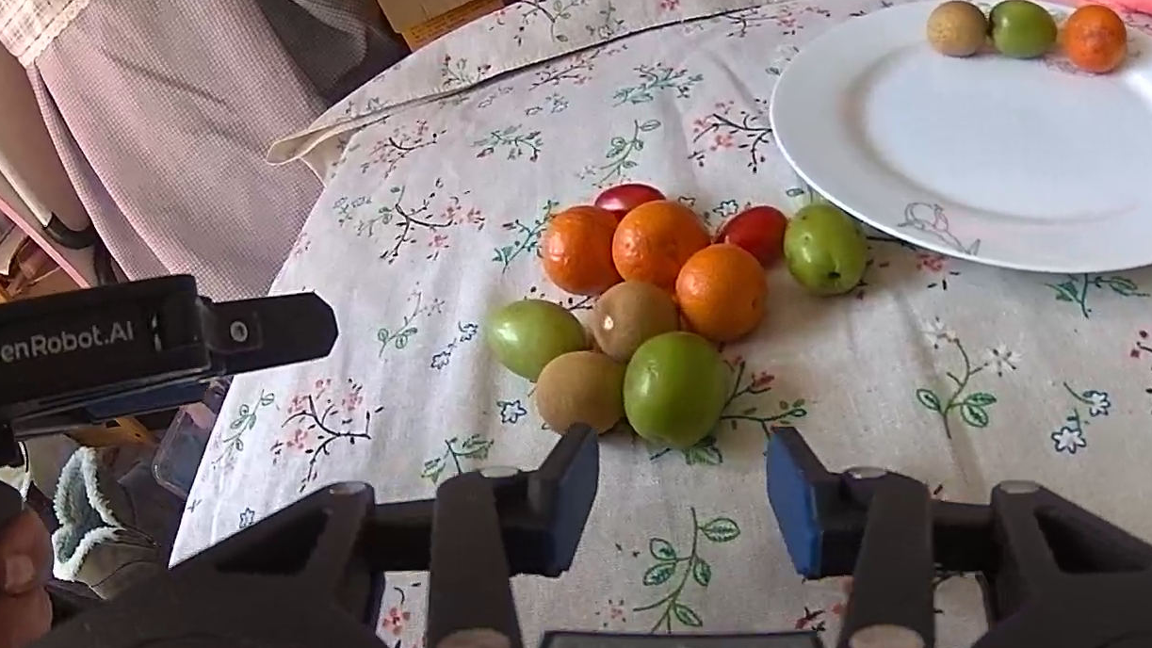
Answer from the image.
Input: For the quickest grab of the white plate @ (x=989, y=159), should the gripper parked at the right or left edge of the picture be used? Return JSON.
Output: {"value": "right"}
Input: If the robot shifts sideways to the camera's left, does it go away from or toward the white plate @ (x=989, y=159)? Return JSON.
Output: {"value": "away from"}
